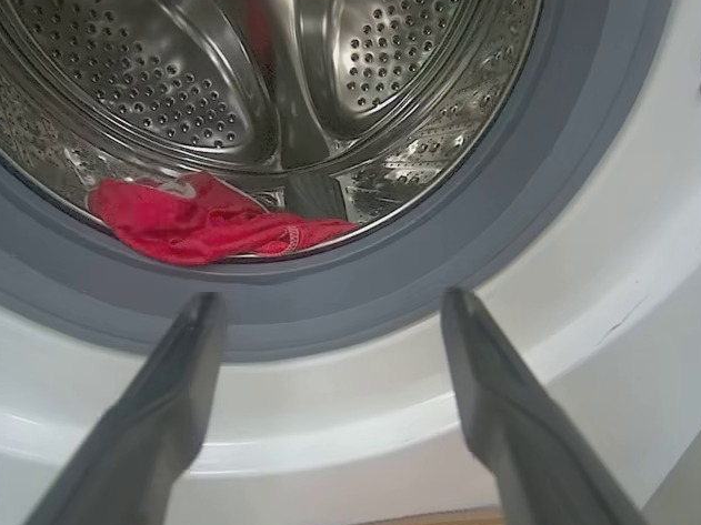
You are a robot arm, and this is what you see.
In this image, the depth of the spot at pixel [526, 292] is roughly 30.9 centimeters.
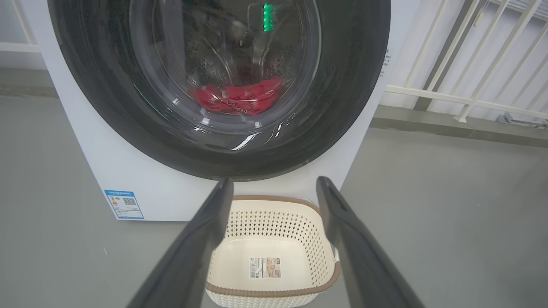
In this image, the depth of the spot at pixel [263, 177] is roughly 45.9 centimeters.
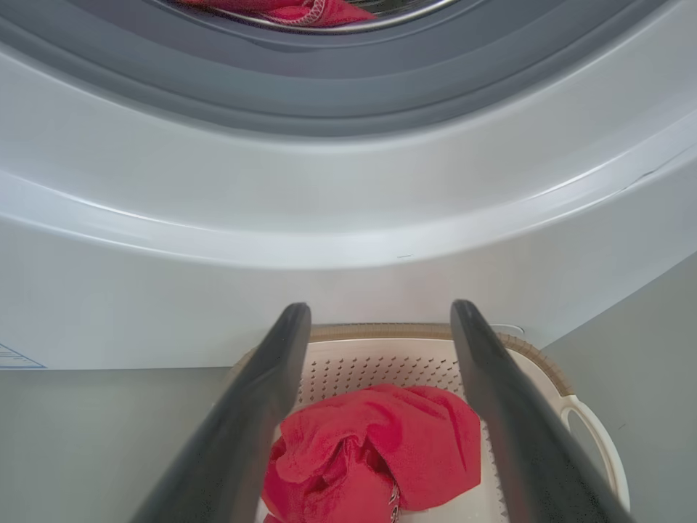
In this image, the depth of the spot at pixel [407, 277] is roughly 25.2 centimeters.
